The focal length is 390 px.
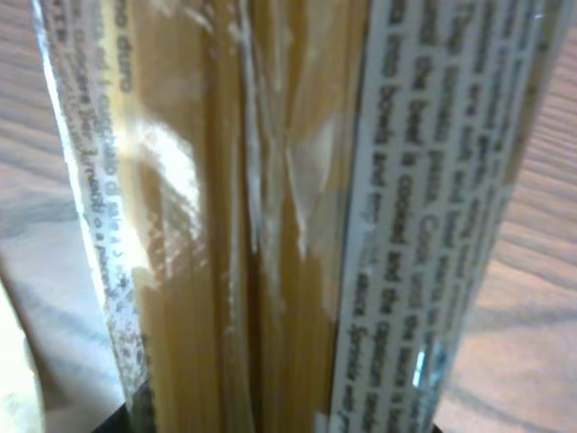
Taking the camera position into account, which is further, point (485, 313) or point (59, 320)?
point (485, 313)

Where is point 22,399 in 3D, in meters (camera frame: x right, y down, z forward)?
(-0.113, 0.078, 0.154)

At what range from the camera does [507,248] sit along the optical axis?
17.9 centimetres

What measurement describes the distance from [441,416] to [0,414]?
202 millimetres

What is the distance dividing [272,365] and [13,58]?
0.465ft

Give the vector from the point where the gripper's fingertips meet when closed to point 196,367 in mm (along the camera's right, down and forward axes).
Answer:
(-6, -10, -33)

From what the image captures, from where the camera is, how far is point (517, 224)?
176mm

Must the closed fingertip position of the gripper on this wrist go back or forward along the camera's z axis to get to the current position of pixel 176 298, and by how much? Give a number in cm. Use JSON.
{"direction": "back", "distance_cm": 3.7}

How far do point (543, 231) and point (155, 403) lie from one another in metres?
0.18

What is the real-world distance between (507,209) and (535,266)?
32 millimetres

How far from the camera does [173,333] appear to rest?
0.196ft

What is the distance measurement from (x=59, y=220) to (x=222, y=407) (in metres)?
0.12

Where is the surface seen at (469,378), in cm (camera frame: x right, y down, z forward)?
(8.7, 7.8, 19.5)

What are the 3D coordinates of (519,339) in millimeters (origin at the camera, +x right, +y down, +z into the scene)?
(108, 58, 192)

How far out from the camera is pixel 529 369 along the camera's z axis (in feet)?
0.65

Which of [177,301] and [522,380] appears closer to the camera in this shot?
[177,301]

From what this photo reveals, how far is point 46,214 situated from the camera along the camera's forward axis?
14.6 cm

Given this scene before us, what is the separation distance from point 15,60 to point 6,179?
0.145 ft

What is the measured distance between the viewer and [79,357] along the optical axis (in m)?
0.16

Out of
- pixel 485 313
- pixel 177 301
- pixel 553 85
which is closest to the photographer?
pixel 177 301

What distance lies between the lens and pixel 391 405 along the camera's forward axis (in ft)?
0.20

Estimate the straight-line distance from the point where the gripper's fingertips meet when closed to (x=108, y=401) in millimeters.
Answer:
118

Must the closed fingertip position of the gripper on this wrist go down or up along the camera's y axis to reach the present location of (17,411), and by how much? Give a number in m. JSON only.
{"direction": "down", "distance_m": 0.049}

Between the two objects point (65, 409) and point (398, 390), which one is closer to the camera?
point (398, 390)

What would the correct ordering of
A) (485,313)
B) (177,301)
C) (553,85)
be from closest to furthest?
(177,301)
(553,85)
(485,313)

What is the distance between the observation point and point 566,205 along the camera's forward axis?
0.581 feet

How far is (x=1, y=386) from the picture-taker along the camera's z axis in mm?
151
